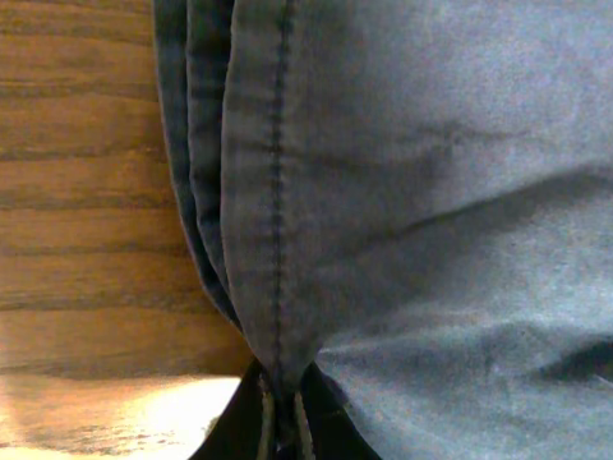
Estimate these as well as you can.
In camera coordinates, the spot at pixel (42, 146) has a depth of 3 inches.
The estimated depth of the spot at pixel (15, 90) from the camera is 3 inches.
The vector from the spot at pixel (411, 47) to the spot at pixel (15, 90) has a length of 3 inches.
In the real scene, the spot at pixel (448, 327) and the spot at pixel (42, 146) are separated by 4 inches, point to point.
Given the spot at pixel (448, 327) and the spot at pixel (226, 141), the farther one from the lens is the spot at pixel (448, 327).
